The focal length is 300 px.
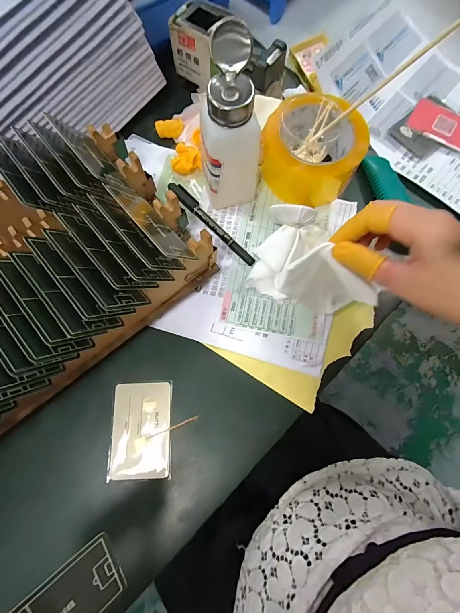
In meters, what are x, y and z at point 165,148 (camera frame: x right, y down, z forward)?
(-0.082, -0.199, 0.380)

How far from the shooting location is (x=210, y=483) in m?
0.28

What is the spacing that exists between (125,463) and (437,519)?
0.34 metres

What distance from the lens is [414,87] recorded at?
1.343ft

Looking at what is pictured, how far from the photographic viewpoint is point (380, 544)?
30.9 cm

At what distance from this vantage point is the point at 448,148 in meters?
0.38

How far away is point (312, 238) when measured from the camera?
33.2 cm

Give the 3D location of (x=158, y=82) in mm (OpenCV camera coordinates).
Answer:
(-89, -278, 375)

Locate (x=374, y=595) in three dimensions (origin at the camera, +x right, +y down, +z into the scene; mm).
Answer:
(98, 196, 205)

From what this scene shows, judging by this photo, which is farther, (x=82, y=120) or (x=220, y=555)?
(x=220, y=555)

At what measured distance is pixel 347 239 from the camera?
245 mm

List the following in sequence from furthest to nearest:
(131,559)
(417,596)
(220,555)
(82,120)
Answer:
(220,555), (82,120), (131,559), (417,596)

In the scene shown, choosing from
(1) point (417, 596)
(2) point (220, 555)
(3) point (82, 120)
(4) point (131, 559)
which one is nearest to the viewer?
(1) point (417, 596)

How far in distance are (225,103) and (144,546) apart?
38.7 centimetres

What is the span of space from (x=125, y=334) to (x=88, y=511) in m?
0.16

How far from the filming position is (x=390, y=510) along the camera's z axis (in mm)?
325

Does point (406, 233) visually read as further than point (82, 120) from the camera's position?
No

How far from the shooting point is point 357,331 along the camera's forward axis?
0.32 meters

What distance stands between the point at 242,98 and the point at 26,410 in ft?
1.08

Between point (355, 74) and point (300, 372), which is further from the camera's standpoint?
point (355, 74)

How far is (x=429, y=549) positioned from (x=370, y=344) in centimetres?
92.2

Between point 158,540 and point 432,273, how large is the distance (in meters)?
0.31

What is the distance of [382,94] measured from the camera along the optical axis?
15.68 inches
